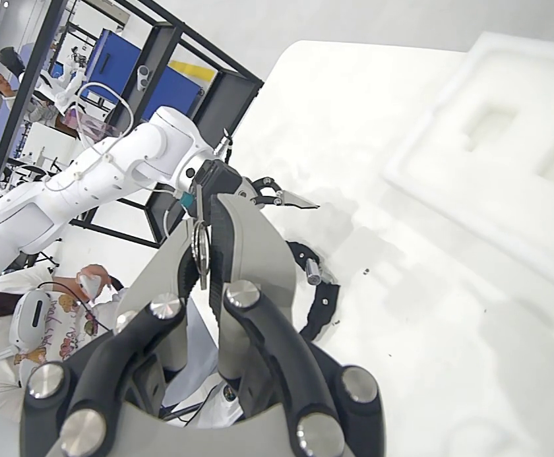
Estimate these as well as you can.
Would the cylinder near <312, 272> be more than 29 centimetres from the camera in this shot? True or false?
true
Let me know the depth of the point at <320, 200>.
It's 54 centimetres away.
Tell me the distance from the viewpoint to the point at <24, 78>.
Estimated at 77 centimetres.
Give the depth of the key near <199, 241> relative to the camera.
Maybe 11 centimetres.
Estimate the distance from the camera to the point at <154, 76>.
The point at <154, 76> sits about 97 centimetres away.
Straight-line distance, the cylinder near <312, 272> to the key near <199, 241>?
About 37 centimetres.
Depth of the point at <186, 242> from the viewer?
10 centimetres from the camera.
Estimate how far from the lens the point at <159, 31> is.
Looks like 114 centimetres.
